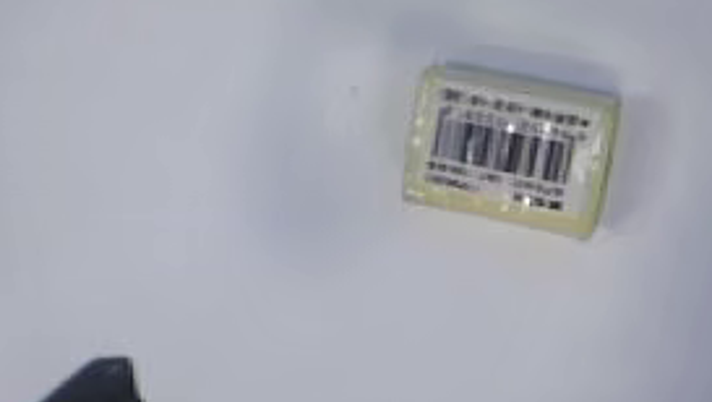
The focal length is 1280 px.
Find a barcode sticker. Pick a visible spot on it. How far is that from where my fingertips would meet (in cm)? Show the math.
Where the fingertips would meet: at (480, 387), depth ≈ 12.1 cm
Barcode sticker: at (515, 150), depth ≈ 19.9 cm
Forward = object depth - fingertip depth = 19.9 - 12.1 = 7.8 cm
Right of the fingertips ≈ 0.5 cm
Down from the fingertips ≈ -2.1 cm
Distance = √(forward² + right² + down²) = √(7.8² + 0.5² + (-2.1)²) = 8.1 cm
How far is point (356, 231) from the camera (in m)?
0.219
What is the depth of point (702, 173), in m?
0.206
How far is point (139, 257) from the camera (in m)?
0.227
